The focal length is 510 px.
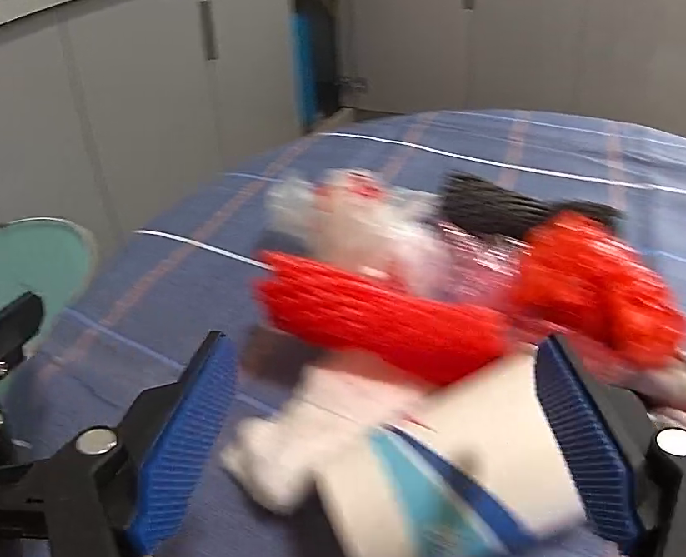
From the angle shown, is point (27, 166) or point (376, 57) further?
point (376, 57)

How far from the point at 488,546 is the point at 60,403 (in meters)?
0.197

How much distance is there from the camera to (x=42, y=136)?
780 mm

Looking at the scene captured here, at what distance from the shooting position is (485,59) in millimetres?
1610

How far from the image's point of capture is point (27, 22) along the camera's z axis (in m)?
0.667

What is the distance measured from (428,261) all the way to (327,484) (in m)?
0.122

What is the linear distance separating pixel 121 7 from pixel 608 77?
4.837 feet

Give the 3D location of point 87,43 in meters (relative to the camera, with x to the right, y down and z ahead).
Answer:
(-0.487, -0.415, 0.798)

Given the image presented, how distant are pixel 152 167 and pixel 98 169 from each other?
15.9cm

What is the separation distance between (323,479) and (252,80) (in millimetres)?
1309

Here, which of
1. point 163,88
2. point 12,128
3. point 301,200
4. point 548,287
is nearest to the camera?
point 548,287

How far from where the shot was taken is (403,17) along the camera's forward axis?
163.4 centimetres

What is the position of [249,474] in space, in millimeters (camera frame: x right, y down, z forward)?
(-36, 76, 186)

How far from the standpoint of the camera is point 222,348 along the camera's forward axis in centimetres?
11.5

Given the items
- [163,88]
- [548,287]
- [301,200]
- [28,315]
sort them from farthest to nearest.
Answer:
[163,88], [301,200], [548,287], [28,315]

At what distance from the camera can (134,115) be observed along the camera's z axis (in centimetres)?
97.1

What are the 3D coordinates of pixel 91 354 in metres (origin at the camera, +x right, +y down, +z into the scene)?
(-0.133, 0.043, 0.248)

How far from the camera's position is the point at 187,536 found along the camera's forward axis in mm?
173

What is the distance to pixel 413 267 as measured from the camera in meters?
0.234

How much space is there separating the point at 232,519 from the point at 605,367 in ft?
0.515

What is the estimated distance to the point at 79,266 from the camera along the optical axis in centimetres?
40.2

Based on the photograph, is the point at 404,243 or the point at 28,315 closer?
the point at 28,315

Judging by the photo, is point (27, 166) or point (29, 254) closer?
point (29, 254)
